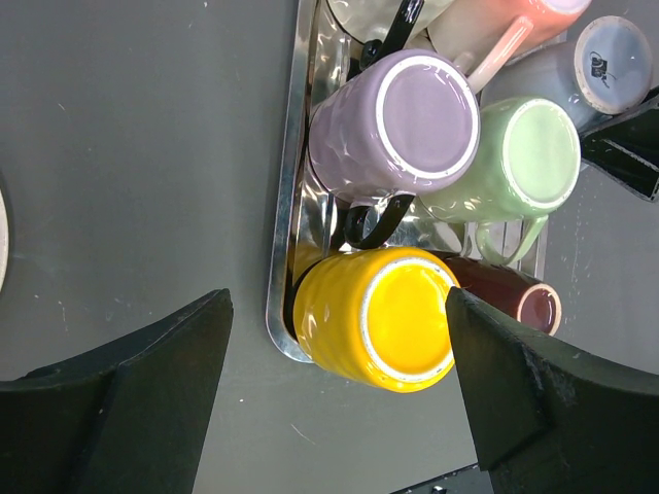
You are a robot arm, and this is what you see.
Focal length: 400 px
1. Does a forward move of 1.5 inches leave the gripper's fingertips short of the dark mug at (520, 295)?
Yes.
2. If the robot picked up the lilac mug at (394, 136), which way would it have to carry it in the image to reach the dark mug at (520, 295), down or up?
Down.
3. To reach the green mug at (522, 174), does the lilac mug at (394, 136) need to go left or right, judging by the image?
Right.
4. Is the yellow mug at (369, 309) situated within 1 inch of the tips of the gripper's fingers, straight-line?
No.
5. Should the gripper move right or left so that it ends up farther from the dark mug at (520, 295)?
Left.
6. The green mug at (522, 174) stays where it is. Does the yellow mug at (369, 309) need to move up or down in the image to get there?
Up.
7. Would the fingertips move past the lilac mug at (394, 136) with the gripper advancing 1.9 inches?
No.
